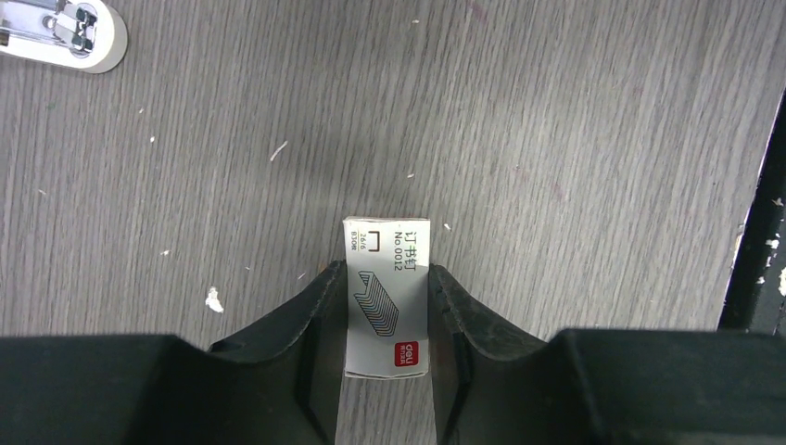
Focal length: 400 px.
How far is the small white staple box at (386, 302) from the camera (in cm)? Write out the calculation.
Physical size ≈ 5.5 cm
Edges: (386, 219), (386, 378)
Size in pixels = 378 - 219 = 159 px
Depth = focal length * physical size / size in pixels = 400 * 5.5 / 159 = 13.8 cm
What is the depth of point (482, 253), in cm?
15.1
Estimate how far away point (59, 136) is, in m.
0.16
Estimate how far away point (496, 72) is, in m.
0.15
